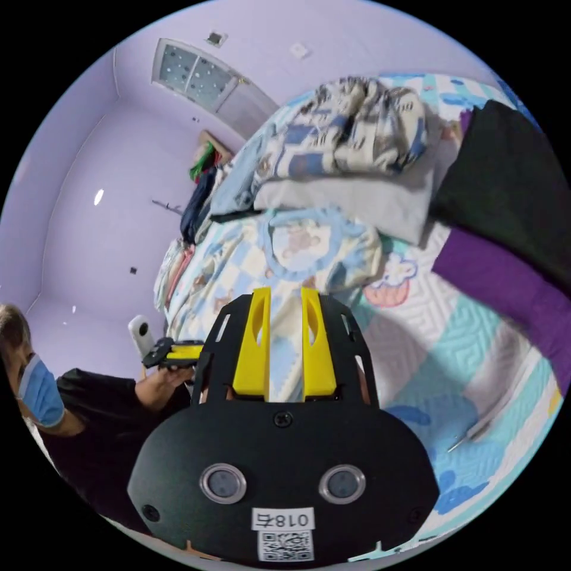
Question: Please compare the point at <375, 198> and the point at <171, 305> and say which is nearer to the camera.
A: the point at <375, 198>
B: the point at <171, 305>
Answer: A

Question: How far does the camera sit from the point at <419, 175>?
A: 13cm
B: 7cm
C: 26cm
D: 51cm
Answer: A

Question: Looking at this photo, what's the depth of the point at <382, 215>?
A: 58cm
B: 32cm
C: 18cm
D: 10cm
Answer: C

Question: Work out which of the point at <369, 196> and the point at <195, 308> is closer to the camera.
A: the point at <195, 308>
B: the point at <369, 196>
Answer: B

